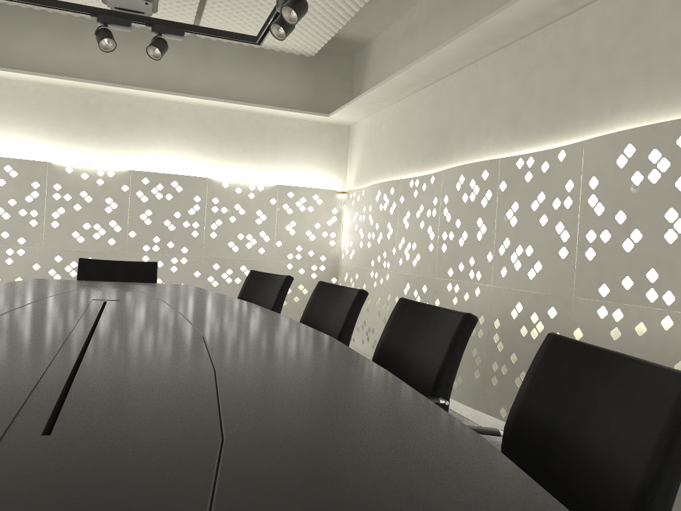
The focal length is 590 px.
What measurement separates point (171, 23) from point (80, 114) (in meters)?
1.77

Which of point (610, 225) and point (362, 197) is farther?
point (362, 197)

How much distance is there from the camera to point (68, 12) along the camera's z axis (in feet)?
14.2

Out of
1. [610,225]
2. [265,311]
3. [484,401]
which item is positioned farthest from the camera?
[484,401]

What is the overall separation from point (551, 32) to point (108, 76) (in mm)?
3464

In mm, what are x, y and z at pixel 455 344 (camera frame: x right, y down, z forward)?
(286, 223, 1472)

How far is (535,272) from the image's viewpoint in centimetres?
266

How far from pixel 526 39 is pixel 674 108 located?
3.45 ft

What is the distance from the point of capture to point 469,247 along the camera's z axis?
3.25 m

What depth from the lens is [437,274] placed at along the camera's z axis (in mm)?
3550

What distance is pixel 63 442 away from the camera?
680 mm

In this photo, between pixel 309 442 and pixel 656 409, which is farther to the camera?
pixel 656 409

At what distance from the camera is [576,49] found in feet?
8.59

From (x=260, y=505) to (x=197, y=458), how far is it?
0.45ft

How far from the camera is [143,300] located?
2.21 meters

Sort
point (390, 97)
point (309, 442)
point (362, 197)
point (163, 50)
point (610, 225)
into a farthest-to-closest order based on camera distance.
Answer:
1. point (362, 197)
2. point (390, 97)
3. point (163, 50)
4. point (610, 225)
5. point (309, 442)

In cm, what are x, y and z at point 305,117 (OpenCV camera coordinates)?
(-31, -121, 516)

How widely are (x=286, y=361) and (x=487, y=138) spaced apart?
2.39m

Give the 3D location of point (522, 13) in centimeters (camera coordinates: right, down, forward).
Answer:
(83, -110, 269)

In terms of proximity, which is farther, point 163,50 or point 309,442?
point 163,50

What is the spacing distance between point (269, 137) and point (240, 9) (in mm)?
1285

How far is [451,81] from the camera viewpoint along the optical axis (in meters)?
3.67

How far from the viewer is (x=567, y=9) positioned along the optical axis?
262cm
